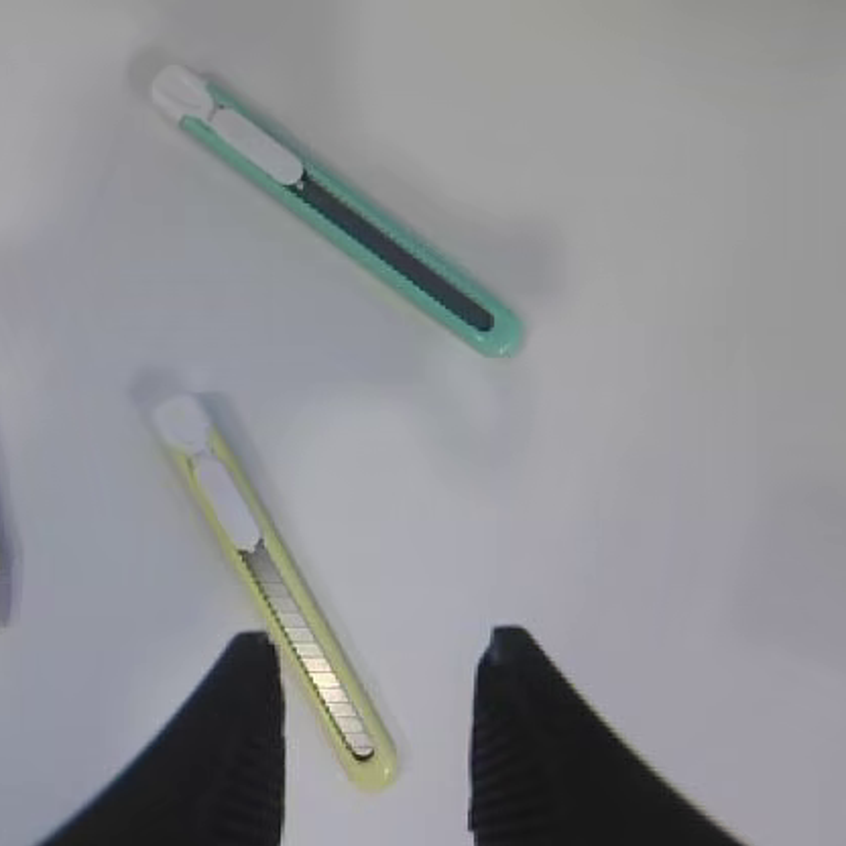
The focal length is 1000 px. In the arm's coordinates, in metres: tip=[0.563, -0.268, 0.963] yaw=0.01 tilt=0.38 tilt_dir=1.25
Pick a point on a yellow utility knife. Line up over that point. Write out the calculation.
Yellow utility knife: at (255, 550)
Going straight down, the gripper lands at: (286, 498)
Gap right in the picture ≈ -0.009 m
Gap up in the picture ≈ -0.013 m
Picture right, in the arm's axes = (cos(yaw), sin(yaw)) = (cos(0.01), sin(0.01)) = (1.000, 0.010)
Picture up, in the arm's axes = (-sin(yaw), cos(yaw)) = (-0.010, 1.000)
Move = gap right · picture right + gap up · picture up = -0.009 · (1.000, 0.010) + (-0.013) · (-0.010, 1.000) = (-0.009, -0.013) m
New position = tip + move = (0.563, -0.268) + (-0.009, -0.013) = (0.554, -0.281) m
Distance to move = √((-0.009)² + (-0.013)²) = 0.016 m
Lined up already (within 0.02 m)? 0.016 < 0.02, so yes
